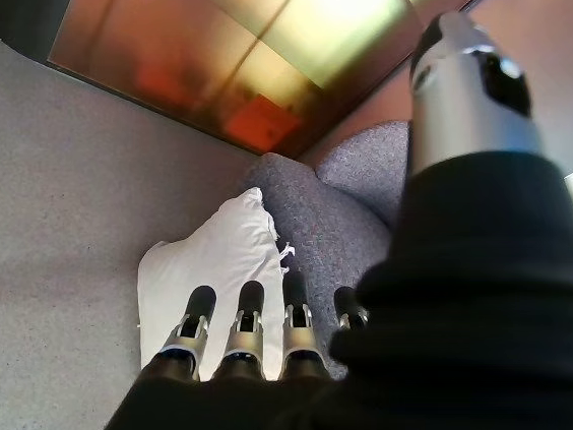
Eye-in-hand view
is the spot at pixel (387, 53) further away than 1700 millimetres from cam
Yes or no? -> No.
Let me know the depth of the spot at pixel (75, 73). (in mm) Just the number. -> 946
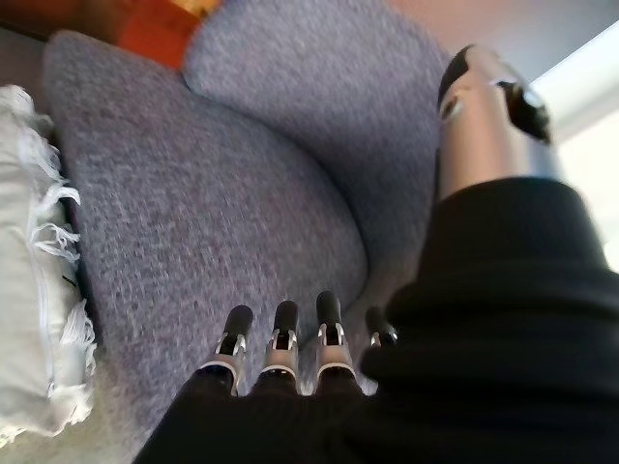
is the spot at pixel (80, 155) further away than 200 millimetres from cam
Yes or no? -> Yes.
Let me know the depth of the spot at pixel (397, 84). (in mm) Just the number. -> 653
